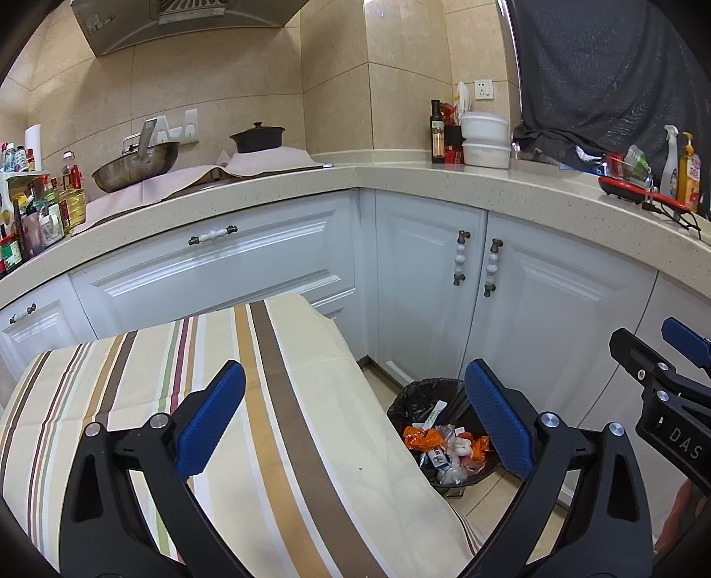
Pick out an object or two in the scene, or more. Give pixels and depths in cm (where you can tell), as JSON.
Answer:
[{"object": "striped tablecloth", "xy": [275, 400], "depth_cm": 29.7}, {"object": "wok", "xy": [133, 164]}, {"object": "black pot", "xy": [257, 138], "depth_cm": 75.2}]

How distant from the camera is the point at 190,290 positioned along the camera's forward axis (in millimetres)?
573

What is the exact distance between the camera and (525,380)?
0.486 meters

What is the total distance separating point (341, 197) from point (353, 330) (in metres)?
0.458

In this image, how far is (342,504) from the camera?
0.603 feet

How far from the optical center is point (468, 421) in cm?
54.6

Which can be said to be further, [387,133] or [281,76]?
[281,76]

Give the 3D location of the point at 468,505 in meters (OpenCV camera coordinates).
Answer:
(0.320, 0.624, 0.550)

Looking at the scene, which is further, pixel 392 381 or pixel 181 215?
pixel 392 381

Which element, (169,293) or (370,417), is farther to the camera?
(169,293)

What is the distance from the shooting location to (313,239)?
73.4cm

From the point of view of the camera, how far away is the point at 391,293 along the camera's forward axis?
0.804 m

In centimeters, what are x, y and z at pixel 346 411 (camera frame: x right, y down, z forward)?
(-1.1, 13.7, 28.1)

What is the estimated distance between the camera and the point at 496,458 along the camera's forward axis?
423 mm

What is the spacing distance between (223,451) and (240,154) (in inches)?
31.03

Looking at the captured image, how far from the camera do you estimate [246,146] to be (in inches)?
29.86

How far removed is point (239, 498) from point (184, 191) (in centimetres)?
60.8

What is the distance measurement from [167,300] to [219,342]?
277 mm
